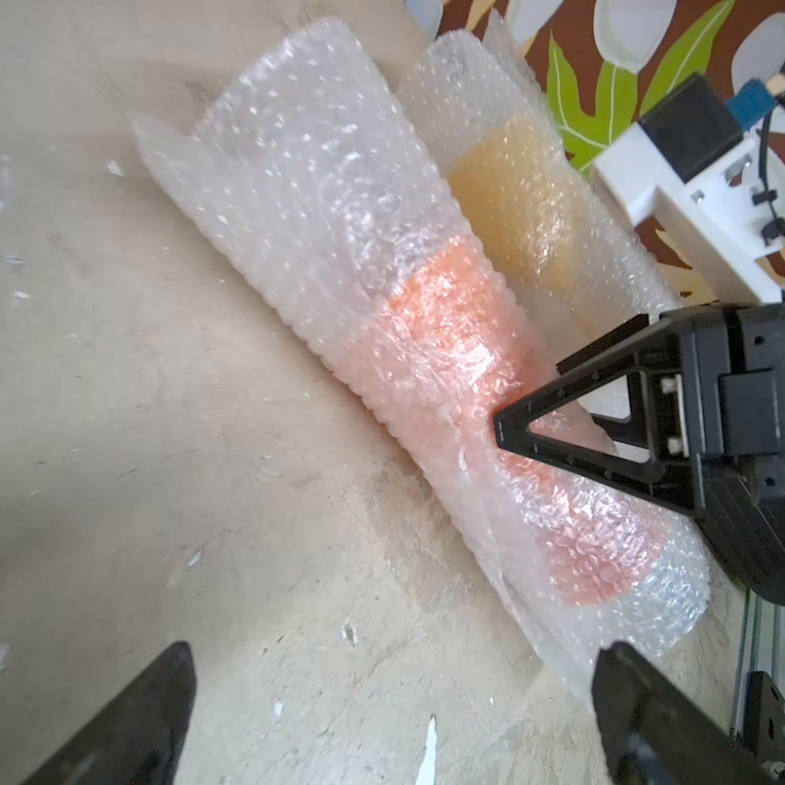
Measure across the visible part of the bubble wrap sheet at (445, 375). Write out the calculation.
Actual size ≈ 29.4 cm
Opposite edges: (235, 81), (644, 651)
Size in pixels = sqrt((644 - 235)^2 + (651 - 81)^2) = 702 px
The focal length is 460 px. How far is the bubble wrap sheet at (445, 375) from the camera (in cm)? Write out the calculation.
Depth = focal length * actual size / size in pixels = 460 * 29.4 / 702 = 19.3 cm
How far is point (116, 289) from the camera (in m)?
0.194
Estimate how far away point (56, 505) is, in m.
0.154
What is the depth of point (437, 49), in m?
0.300
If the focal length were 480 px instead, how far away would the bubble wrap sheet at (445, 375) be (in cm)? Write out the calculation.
Depth = focal length * actual size / size in pixels = 480 * 29.4 / 702 = 20.1 cm
